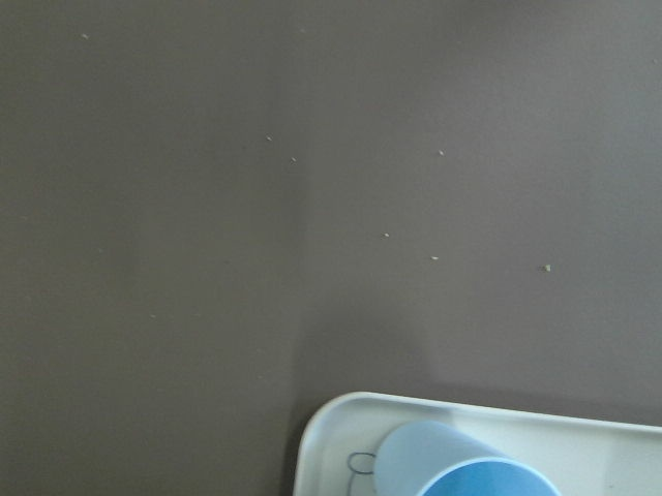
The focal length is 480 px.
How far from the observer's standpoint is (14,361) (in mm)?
239

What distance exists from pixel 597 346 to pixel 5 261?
1.074ft

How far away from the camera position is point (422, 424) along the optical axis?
262 mm

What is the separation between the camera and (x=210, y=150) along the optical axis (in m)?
0.257

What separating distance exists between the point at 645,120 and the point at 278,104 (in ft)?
0.734

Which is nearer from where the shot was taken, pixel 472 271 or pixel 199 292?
pixel 199 292

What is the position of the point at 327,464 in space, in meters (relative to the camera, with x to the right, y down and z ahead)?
(-0.002, 0.115, 0.258)

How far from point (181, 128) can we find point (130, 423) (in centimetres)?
15.5

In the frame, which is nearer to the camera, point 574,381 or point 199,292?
point 199,292

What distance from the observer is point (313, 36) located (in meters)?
0.267

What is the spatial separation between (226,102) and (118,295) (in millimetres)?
116

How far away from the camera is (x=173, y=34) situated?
25.6 cm

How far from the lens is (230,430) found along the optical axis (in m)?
0.253

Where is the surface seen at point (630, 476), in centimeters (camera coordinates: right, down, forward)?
(17.7, 13.4, 28.3)

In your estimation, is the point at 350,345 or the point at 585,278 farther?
the point at 585,278

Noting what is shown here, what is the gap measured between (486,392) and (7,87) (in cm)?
30.2

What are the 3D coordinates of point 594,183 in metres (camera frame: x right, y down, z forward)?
(0.157, -0.040, 0.287)

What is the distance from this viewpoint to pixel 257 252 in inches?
10.17

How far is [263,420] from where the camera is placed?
0.255 m

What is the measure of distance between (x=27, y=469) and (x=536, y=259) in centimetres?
29.3

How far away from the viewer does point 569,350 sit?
0.923 ft
